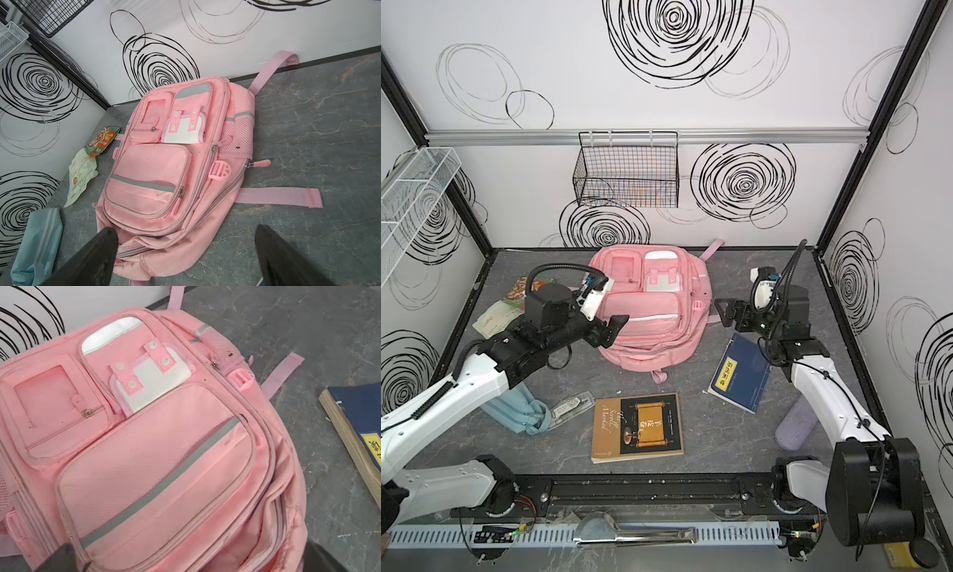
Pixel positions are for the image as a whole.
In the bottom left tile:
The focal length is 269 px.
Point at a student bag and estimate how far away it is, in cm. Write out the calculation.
Position in the image: (141, 456)
Edges: (17, 546), (280, 418)
Size in pixels = √((280 − 17)² + (546 − 418)²) = 292 px
Real size ≈ 33.5 cm
Distance from the camera = focal length × real size ÷ size in pixels = 269 × 33.5 ÷ 292 = 30.9 cm
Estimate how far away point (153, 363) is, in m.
0.397
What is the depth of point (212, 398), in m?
0.354
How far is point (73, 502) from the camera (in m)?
0.288
